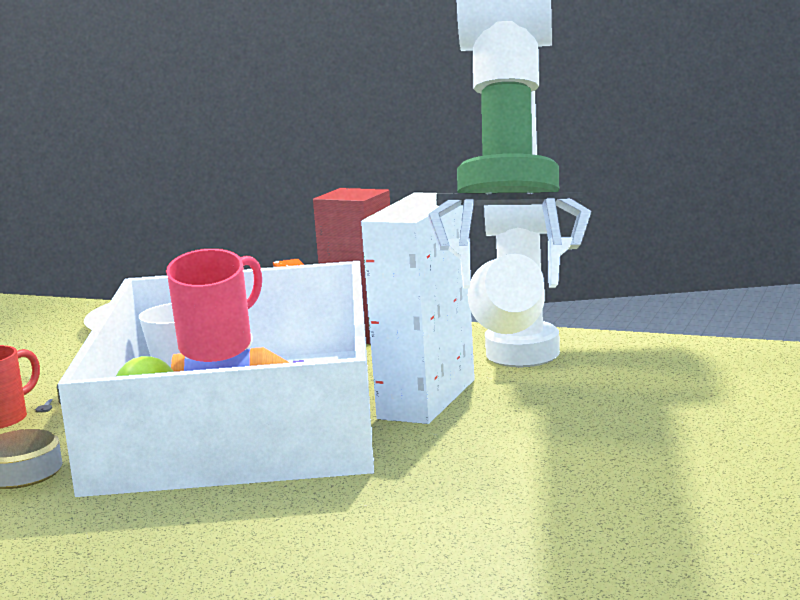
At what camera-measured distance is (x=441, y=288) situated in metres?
1.397

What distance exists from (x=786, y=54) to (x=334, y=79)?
1.467 meters

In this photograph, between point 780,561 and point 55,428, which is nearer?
point 780,561

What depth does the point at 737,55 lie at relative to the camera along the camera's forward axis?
4.077m

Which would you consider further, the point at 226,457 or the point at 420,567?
the point at 226,457

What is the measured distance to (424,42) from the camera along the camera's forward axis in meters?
4.026

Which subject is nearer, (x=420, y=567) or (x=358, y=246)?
(x=420, y=567)

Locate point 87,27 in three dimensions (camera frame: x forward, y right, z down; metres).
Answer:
(3.972, -0.986, -0.860)

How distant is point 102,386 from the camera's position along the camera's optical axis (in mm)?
1228

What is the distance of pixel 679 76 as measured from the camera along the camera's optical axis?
4088mm

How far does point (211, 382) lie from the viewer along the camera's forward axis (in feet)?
4.043

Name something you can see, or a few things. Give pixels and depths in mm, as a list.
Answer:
- box (416, 312): 1350 mm
- mug (214, 306): 1351 mm

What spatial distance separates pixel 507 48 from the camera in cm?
102.2

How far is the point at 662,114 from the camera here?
4.120 metres

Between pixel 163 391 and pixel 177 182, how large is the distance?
2965 millimetres

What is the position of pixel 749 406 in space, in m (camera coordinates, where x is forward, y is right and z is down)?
(1.371, 0.381, 0.116)

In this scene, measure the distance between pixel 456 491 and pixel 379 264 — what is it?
10.77 inches

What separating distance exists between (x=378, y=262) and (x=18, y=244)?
3.065 m
